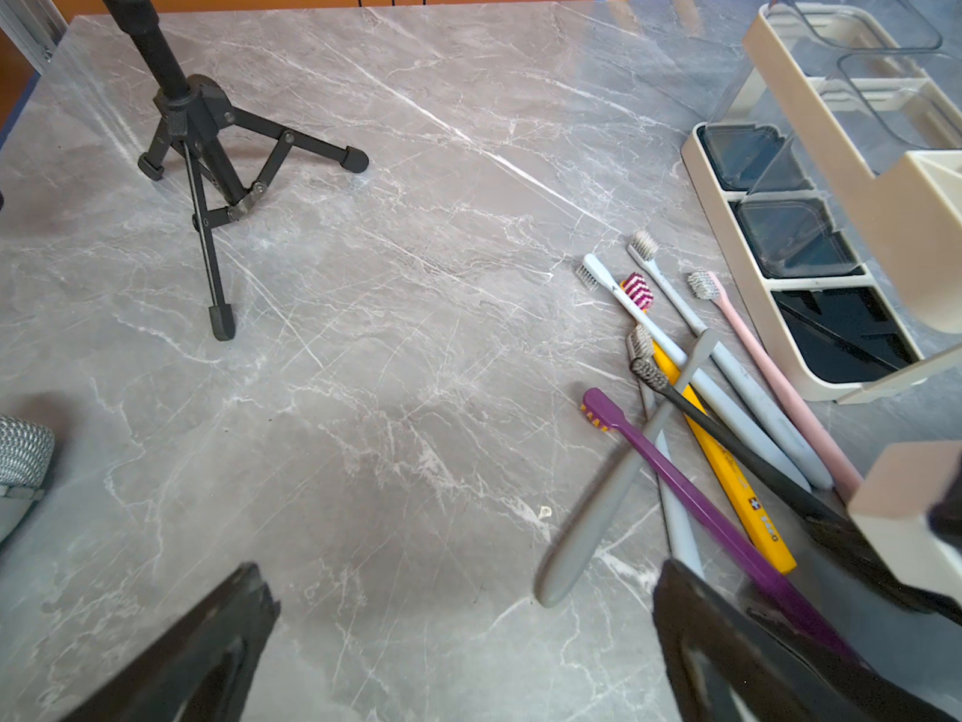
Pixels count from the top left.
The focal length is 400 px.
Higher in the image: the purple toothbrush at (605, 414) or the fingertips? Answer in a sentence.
In the image, the purple toothbrush at (605, 414) appears higher than the fingertips.

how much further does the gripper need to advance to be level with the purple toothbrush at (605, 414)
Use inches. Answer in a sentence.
Measured along the approach axis, the fingertips are short of the purple toothbrush at (605, 414) by 5.3 inches.

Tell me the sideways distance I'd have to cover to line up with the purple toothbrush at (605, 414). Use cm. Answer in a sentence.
Laterally, the purple toothbrush at (605, 414) lies away from the gripper tips by 8.4 centimeters to the right.

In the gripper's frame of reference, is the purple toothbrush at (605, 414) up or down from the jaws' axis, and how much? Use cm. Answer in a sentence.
The gripper's vertical error to the purple toothbrush at (605, 414), expressed in its own frame, is 5.0 centimeters down.

